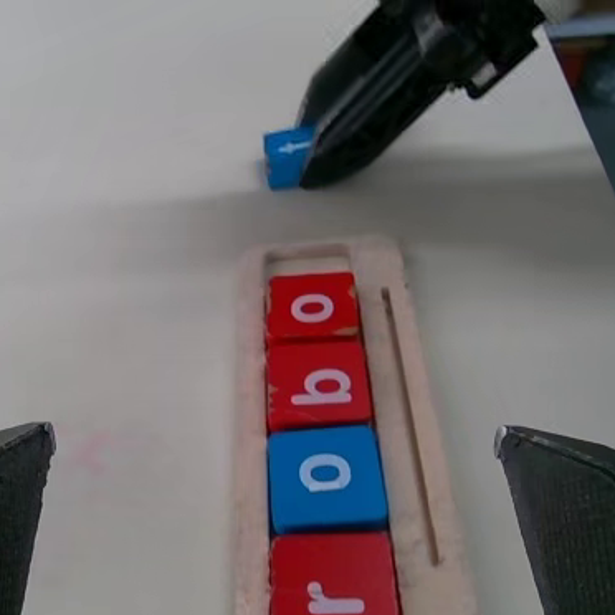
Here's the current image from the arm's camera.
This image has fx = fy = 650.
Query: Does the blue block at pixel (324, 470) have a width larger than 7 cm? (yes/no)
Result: no
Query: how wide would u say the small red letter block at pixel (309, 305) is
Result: That'd be about 2.9 cm.
